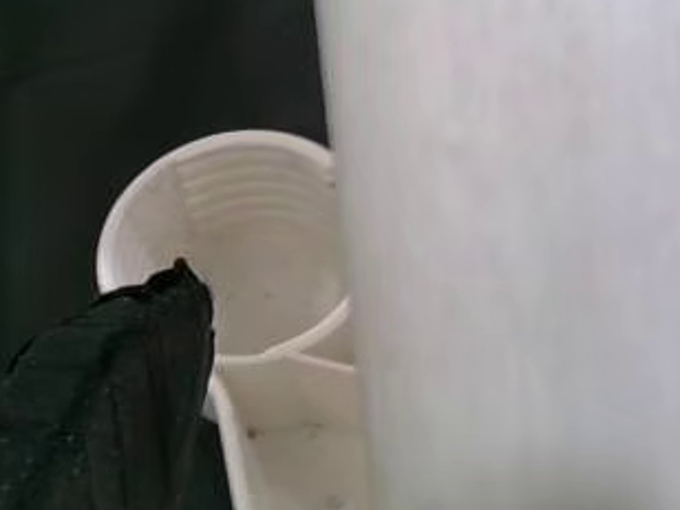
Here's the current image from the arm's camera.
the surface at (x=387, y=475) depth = 6.5 centimetres
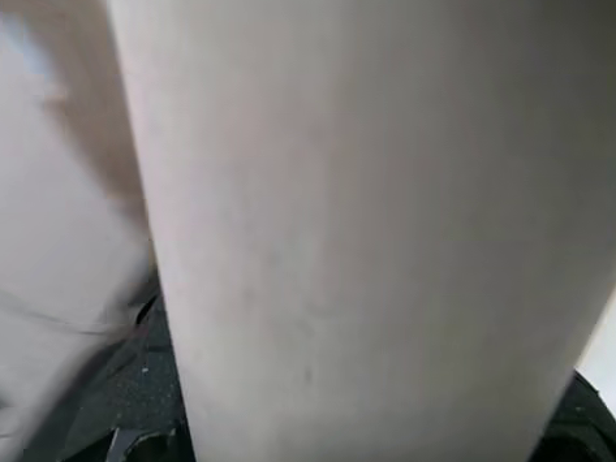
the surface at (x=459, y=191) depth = 4.6 centimetres
